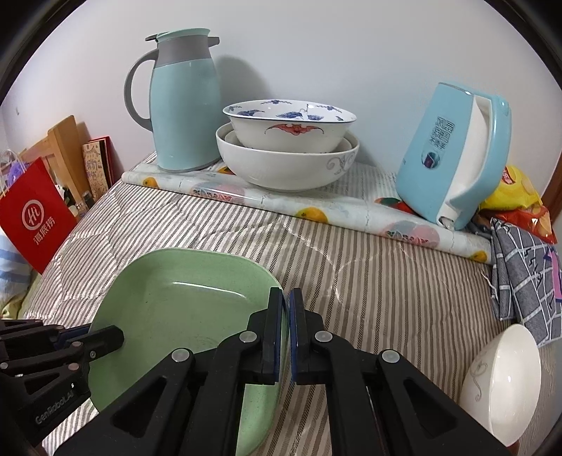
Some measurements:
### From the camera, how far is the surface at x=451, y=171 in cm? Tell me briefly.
Roughly 20.1 centimetres from the viewpoint.

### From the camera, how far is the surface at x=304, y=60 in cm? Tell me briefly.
Roughly 26.9 centimetres from the viewpoint.

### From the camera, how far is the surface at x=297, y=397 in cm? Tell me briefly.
Roughly 13.1 centimetres from the viewpoint.

